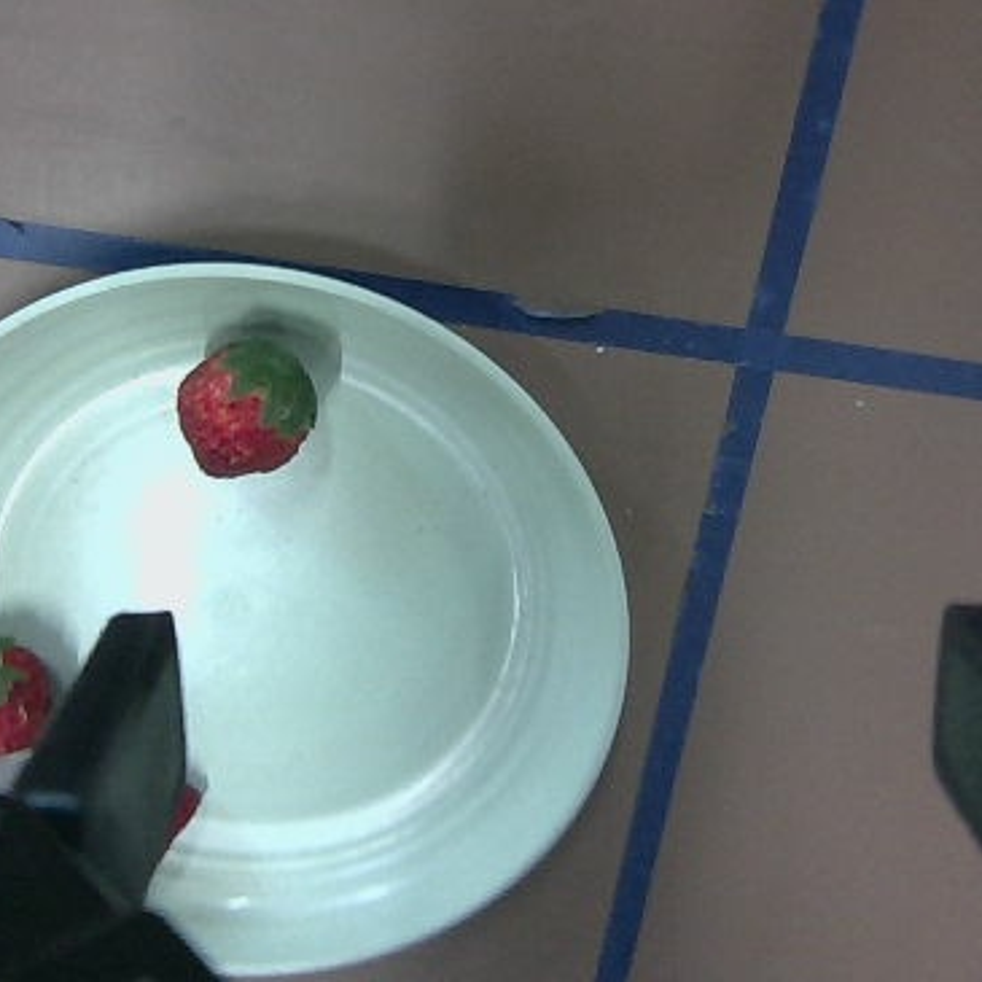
Prompt: With respect to the gripper, is the plate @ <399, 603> located on the left or on the right?
Response: For the plate, it's left.

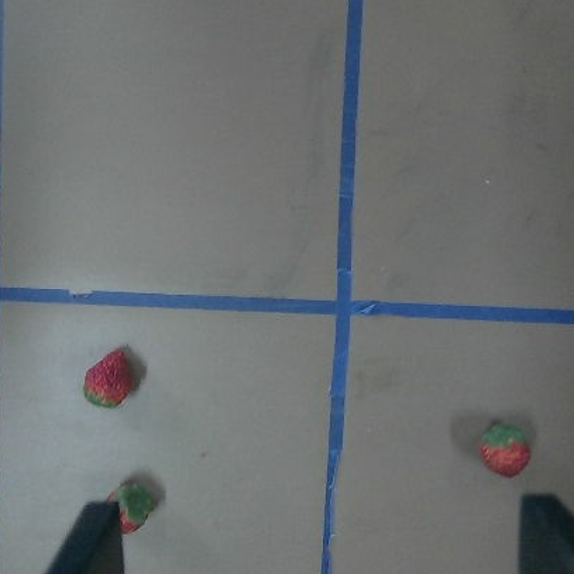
Prompt: With respect to the gripper, is the red strawberry @ <106, 382> located on the left or on the right?
Response: For the red strawberry @ <106, 382>, it's left.

